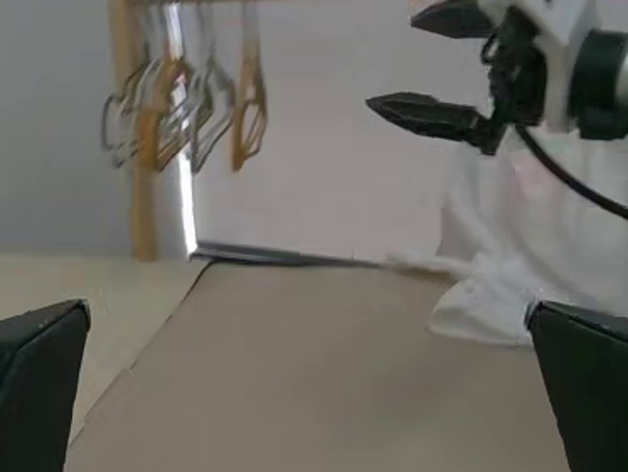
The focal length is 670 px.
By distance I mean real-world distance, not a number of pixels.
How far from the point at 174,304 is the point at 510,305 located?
0.330 m

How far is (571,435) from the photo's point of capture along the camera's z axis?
0.096 meters

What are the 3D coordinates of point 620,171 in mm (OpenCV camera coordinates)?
(282, -59, 650)

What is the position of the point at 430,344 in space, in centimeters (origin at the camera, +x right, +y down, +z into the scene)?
(10.0, 9.5, 58.3)

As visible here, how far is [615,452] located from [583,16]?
34.5cm

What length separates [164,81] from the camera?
739mm

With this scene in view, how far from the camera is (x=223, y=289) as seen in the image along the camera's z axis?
714mm

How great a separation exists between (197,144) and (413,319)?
1.170 feet

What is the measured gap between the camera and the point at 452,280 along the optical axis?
71.2 cm

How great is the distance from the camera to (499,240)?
71.5 cm

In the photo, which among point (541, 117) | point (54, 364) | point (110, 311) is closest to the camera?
point (54, 364)

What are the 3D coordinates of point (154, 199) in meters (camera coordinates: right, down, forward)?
(-0.193, -0.044, 0.792)

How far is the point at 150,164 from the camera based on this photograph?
0.680 meters

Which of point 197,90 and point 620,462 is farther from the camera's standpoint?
point 197,90

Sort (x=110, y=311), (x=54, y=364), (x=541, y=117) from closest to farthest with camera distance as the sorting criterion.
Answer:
(x=54, y=364) < (x=541, y=117) < (x=110, y=311)

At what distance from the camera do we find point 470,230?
28.86 inches

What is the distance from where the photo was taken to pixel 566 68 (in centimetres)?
38.0

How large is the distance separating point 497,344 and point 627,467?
515 mm

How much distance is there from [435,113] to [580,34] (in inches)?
3.54

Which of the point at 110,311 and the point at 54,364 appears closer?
the point at 54,364

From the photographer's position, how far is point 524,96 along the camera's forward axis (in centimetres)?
39.4

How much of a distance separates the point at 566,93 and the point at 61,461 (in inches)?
14.41
